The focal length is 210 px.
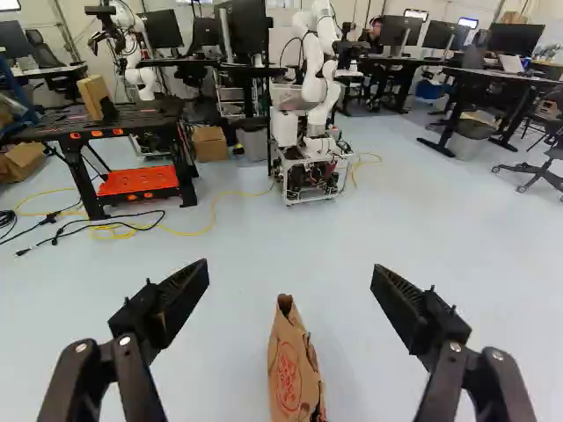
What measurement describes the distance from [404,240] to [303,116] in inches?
43.24

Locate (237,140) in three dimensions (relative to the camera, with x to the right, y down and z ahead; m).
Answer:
(-0.652, -1.004, 2.676)

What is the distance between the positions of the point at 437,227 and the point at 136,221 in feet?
7.135

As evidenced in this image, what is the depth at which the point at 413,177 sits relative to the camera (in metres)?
2.097

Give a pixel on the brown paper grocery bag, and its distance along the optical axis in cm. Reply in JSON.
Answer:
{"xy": [287, 369], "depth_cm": 69.1}

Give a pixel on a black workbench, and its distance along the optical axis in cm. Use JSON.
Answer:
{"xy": [102, 124], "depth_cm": 114.4}

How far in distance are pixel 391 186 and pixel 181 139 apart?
1.779 m

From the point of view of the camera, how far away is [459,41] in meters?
3.616

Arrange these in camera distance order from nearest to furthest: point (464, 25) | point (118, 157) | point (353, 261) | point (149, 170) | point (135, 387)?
point (135, 387) → point (353, 261) → point (149, 170) → point (118, 157) → point (464, 25)

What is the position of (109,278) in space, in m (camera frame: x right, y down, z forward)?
(-0.987, 0.326, 1.150)

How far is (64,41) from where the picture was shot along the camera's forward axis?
10.598 feet

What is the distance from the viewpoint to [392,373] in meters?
0.845

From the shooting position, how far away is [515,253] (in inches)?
53.38

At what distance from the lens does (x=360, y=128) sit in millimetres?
3197

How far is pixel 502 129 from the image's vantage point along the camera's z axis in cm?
297.1

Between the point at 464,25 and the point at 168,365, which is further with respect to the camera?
the point at 464,25

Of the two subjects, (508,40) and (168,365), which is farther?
(508,40)

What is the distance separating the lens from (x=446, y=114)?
3.844 m

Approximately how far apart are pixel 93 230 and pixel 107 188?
0.317 m
